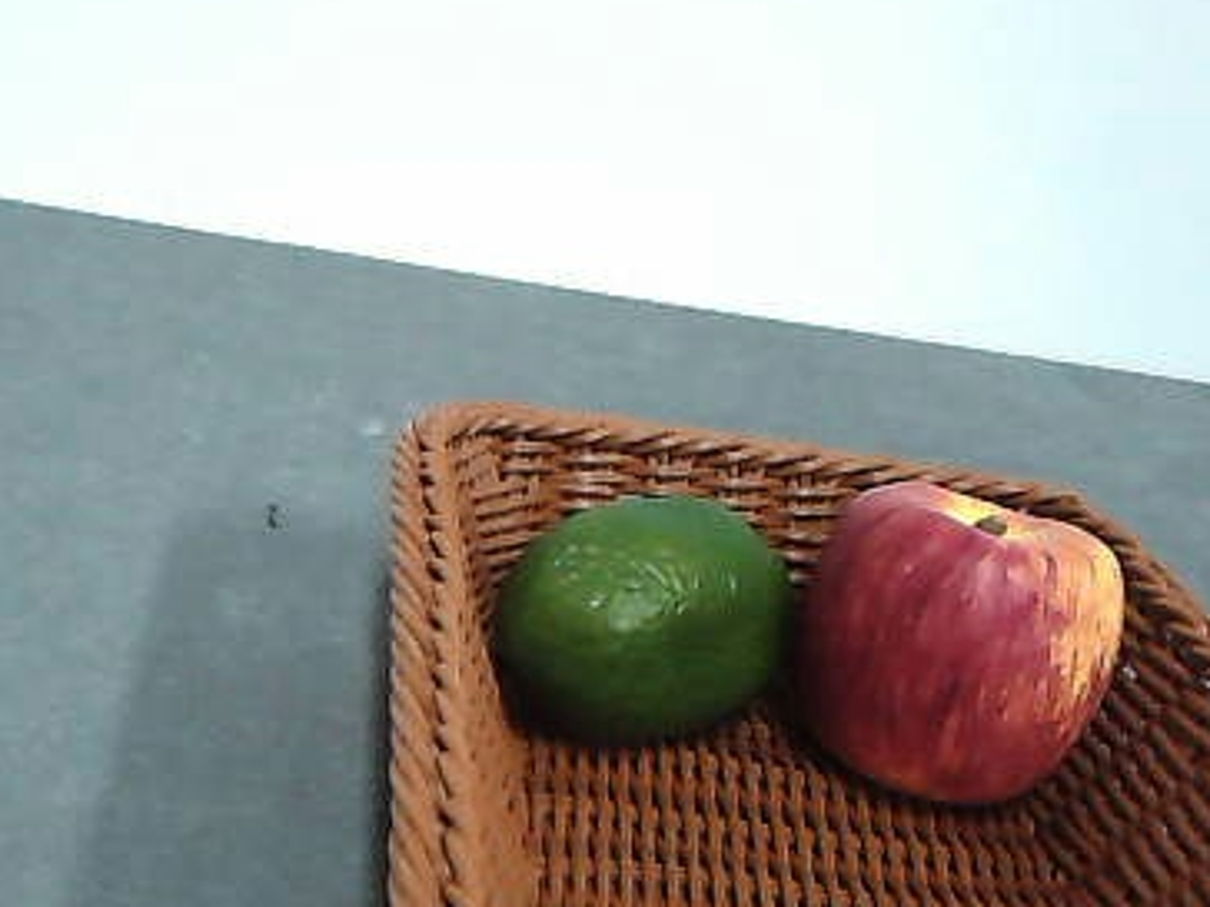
> Is a gripper opening of 1 in too small to fit around the green fruit at 643,622? Reply YES or NO.
YES
> On screen, relative to the wicker basket at 463,769, is the green fruit at 643,622 up or down?
up
> Taking the red-yellow apple as reference, does the green fruit at 643,622 lie to the right or left of it in the picture?
left
> If the red-yellow apple at 959,636 marks the destination, how far should the wicker basket at 463,769 travel left/right, up/down and forward/back as the camera sees it?
right: 4.3 in, then up: 0.9 in, then forward: 3.0 in
